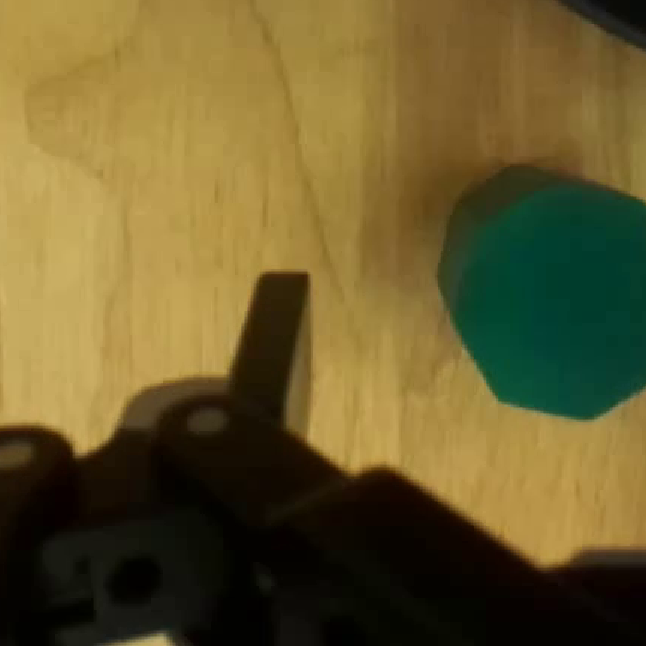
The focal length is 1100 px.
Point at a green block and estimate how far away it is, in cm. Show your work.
Pixel: (565, 281)
Edges: (532, 408), (587, 184)
Span in pixels = √((587 − 532)² + (408 − 184)²) = 231 px
Physical span ≈ 3.8 cm
Depth = focal length × physical span ÷ span in pixels = 1100 × 3.8 ÷ 231 = 18.1 cm
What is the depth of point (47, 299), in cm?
21.5
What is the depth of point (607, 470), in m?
0.220
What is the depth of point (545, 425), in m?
0.219
